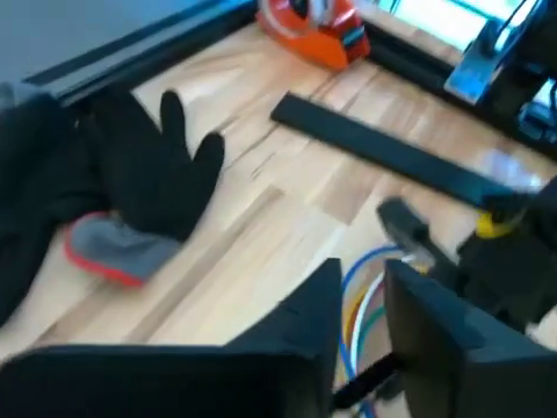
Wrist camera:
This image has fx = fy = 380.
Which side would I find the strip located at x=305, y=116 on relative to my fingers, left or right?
Left.
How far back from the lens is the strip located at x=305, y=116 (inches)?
16.6 inches.
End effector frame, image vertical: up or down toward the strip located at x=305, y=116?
Up.
